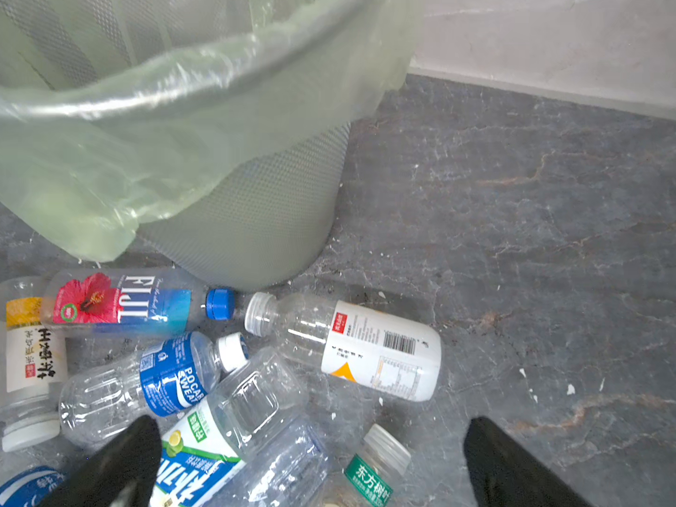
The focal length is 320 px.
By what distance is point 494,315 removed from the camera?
369mm

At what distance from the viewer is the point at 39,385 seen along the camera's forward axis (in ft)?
0.914

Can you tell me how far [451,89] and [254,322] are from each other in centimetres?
42.7

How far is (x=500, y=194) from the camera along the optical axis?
1.393 ft

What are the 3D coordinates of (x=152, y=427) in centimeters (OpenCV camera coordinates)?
(-5.3, 4.6, 8.7)

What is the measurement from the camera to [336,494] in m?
0.301

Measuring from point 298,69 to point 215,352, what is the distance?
10.27 inches

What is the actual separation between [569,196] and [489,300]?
0.596ft

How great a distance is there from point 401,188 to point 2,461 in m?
0.508

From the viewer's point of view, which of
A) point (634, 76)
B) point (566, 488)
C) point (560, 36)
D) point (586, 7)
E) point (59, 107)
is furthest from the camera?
point (634, 76)

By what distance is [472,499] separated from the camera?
1.009ft

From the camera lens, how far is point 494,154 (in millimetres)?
447

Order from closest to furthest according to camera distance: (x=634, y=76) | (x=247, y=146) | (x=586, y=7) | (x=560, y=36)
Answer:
(x=247, y=146) → (x=586, y=7) → (x=560, y=36) → (x=634, y=76)

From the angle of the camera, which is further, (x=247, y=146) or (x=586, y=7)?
(x=586, y=7)

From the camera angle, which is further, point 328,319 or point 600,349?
point 600,349

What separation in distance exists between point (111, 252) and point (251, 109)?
0.119 m

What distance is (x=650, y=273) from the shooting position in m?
0.398

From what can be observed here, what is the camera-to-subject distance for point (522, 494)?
0.243 feet

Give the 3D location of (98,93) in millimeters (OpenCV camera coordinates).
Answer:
(-73, -46, 91)

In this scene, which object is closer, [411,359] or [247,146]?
[247,146]

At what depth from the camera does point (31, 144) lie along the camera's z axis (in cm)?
10.3

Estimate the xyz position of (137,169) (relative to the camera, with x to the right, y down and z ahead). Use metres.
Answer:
(-0.080, -0.031, 0.120)

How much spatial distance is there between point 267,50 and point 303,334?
0.236 m
